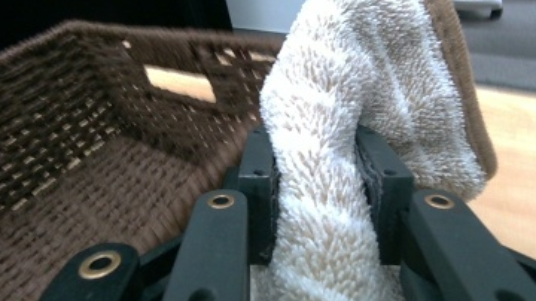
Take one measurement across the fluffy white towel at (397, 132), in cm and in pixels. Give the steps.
Actual span ≈ 6.7 cm
Edge pixels: (267, 127), (487, 137)
Apparent span = √((487 - 267)² + (137 - 127)²) = 220 px
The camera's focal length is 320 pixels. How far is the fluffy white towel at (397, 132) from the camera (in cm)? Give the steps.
Depth = focal length × actual span / apparent span = 320 × 6.7 / 220 = 9.7 cm
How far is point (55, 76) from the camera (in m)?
0.276
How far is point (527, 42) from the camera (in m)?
1.331
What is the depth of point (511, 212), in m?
0.207
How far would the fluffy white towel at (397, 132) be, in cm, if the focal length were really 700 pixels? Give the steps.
Depth = focal length × actual span / apparent span = 700 × 6.7 / 220 = 21.3 cm
